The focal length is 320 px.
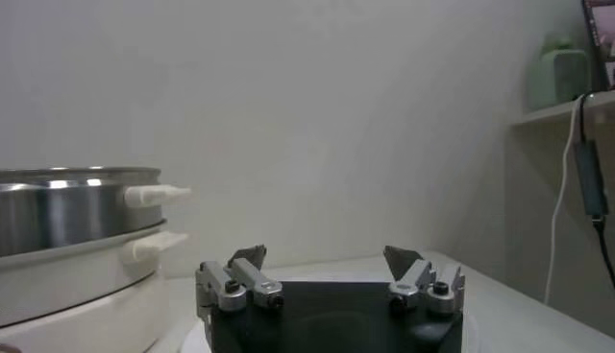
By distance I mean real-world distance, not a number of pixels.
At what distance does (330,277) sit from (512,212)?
0.511m

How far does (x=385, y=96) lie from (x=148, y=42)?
1.760ft

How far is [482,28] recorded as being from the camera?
2.484 feet

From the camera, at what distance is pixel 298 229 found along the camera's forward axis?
71.4cm

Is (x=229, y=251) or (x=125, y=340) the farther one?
(x=229, y=251)

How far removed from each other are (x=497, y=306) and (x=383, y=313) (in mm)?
392

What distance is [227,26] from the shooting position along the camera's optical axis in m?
0.685

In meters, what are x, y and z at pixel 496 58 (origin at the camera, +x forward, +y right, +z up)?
(0.764, 0.454, 0.291)

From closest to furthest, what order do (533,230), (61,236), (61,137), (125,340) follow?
(61,236)
(125,340)
(61,137)
(533,230)

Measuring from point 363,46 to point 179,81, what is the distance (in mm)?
419

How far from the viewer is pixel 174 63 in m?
0.675

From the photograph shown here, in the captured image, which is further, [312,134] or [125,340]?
[312,134]

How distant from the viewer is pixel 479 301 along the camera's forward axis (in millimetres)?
457

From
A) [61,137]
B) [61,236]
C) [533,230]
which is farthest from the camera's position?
[533,230]

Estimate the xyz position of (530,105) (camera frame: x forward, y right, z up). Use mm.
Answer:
(776, 547, 181)

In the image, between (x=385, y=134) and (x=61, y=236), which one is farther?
(x=385, y=134)

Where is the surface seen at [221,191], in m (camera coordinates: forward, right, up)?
(0.692, -0.197, -0.030)

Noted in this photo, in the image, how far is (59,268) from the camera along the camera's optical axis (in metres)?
0.302

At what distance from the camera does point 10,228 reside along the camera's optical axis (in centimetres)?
27.4

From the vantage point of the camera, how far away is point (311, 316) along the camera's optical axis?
0.449 ft

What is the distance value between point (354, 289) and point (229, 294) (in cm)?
6.4

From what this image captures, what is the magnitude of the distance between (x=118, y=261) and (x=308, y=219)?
42.3 centimetres

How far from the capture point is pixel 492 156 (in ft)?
2.531
